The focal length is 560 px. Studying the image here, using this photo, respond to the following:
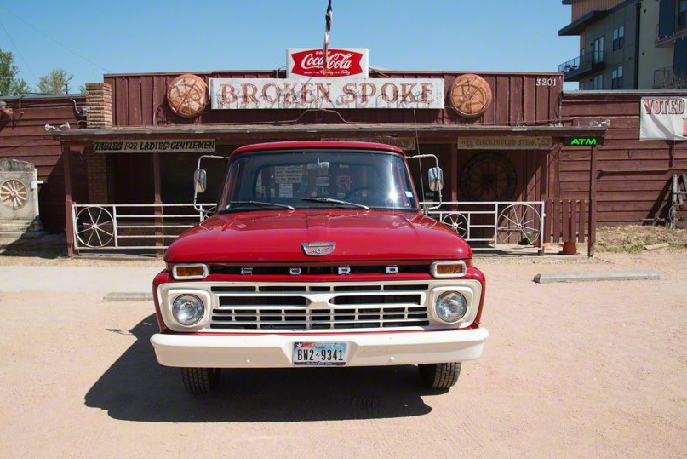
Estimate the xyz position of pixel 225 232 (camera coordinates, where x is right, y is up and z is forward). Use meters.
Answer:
(-0.78, -0.02, 3.64)

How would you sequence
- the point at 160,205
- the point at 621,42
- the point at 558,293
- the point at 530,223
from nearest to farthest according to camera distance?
the point at 558,293 → the point at 160,205 → the point at 530,223 → the point at 621,42

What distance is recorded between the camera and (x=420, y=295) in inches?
136

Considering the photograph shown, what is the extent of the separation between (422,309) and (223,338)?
123 centimetres

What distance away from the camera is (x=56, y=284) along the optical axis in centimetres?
856

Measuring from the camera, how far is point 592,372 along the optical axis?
466cm

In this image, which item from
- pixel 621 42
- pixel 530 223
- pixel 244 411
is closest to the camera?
pixel 244 411

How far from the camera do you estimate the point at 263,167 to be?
186 inches

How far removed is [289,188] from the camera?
4.60 meters

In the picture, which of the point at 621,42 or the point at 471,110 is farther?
the point at 621,42

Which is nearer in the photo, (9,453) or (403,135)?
(9,453)

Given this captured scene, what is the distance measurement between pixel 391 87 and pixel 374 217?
9.12 meters

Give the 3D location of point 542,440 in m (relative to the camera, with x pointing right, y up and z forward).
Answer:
(1.20, -1.27, 3.39)

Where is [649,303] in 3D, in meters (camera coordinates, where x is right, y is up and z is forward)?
(3.86, -0.93, 7.14)

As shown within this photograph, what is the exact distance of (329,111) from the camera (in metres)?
12.8

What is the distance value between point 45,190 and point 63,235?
1408 mm

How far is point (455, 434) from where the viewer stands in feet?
11.4

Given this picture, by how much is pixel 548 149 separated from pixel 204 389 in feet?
34.3

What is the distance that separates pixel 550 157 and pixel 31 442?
1279 centimetres

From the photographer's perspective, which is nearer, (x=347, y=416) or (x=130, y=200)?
(x=347, y=416)

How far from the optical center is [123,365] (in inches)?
190

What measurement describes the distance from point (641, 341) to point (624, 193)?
10.2 metres

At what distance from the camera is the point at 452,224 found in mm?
10717
